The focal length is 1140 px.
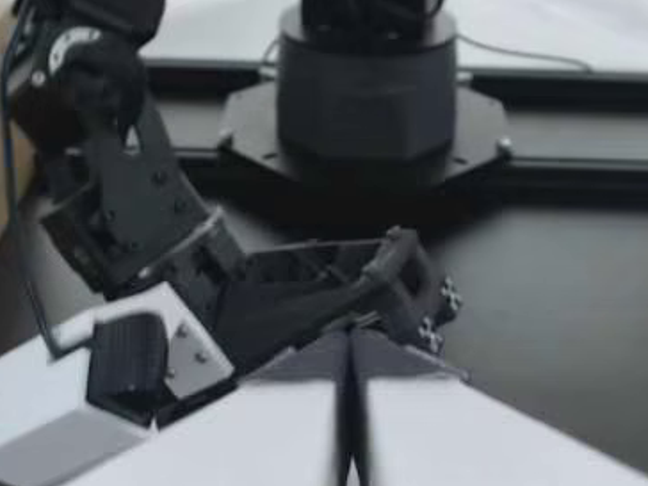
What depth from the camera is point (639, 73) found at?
0.90m

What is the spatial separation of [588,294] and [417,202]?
0.14 m

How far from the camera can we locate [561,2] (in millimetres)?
1025

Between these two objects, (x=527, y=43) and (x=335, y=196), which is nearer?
(x=335, y=196)

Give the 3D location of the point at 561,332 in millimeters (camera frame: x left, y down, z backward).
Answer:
(-129, 48, -613)

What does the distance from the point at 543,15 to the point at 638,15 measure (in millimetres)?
94

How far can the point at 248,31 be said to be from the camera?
3.416 ft

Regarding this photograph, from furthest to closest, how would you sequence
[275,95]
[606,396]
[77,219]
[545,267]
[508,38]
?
[508,38] > [275,95] > [545,267] > [606,396] > [77,219]

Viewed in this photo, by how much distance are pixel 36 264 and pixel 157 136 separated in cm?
30.9

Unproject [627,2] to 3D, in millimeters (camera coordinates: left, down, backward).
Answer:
(-262, -208, -984)

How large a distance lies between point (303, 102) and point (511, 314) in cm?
21.1

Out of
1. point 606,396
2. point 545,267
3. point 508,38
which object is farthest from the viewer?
point 508,38

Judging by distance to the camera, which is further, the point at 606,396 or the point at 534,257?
the point at 534,257

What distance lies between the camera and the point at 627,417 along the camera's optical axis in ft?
1.80

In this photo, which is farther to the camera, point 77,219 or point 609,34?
point 609,34

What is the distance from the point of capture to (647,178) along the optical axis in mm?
754

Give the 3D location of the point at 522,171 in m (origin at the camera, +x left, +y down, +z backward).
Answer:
(-0.132, -0.048, -0.758)

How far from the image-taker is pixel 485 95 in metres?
0.90

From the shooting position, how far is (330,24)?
0.72 metres

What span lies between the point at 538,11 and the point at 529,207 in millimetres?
369

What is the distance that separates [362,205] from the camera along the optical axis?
0.74 metres

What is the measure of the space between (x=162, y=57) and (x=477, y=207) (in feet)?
1.08

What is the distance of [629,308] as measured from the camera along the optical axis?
634 millimetres
